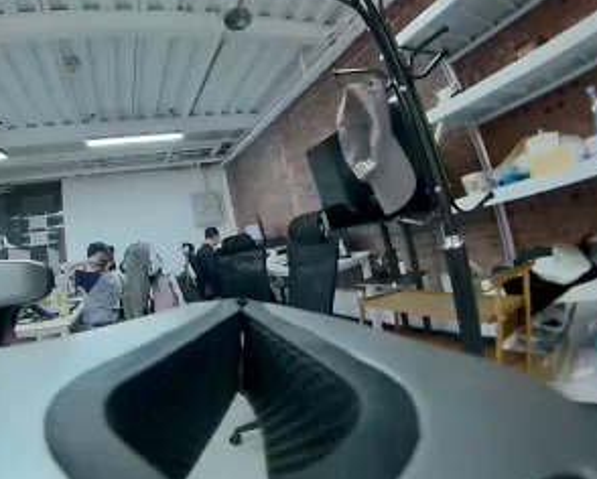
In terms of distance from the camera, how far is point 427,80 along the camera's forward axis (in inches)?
72.86

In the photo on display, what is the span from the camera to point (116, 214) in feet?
14.415

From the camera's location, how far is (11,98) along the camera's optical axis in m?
1.988

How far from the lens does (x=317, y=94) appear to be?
2.826 m

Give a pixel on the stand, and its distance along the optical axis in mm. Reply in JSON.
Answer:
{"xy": [429, 163], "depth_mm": 660}

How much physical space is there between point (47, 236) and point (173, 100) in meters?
3.148

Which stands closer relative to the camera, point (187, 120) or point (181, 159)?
point (187, 120)

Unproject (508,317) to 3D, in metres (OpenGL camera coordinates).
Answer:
(0.816, -0.335, -1.152)

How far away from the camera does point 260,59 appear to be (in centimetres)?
277.9

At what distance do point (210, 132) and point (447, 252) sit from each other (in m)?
4.229

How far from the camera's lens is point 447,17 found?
116.3cm

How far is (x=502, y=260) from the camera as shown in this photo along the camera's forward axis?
1.784 metres

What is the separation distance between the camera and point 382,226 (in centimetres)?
219.2

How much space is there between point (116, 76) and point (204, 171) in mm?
2738

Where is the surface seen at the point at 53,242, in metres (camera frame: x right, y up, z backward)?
(-3.818, -0.257, -4.010)

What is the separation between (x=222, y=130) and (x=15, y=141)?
2.808m

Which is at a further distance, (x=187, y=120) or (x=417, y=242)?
(x=187, y=120)

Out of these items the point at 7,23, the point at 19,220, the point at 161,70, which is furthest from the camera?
the point at 19,220
